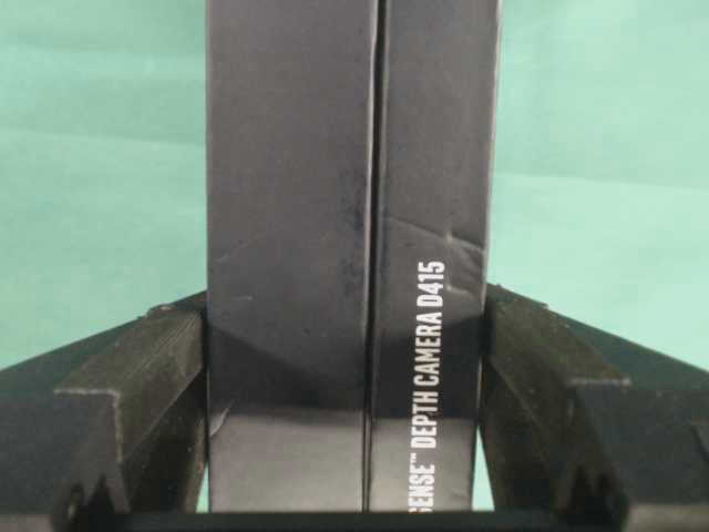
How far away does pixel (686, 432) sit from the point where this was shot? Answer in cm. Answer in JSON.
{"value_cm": 8}
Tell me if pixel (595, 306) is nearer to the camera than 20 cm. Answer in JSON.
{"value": false}
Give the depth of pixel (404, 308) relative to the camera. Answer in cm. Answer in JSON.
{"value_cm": 12}
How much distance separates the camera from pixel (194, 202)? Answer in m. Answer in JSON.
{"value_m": 0.29}
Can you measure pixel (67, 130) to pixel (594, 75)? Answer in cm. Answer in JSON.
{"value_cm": 21}
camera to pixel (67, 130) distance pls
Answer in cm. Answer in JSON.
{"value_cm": 29}
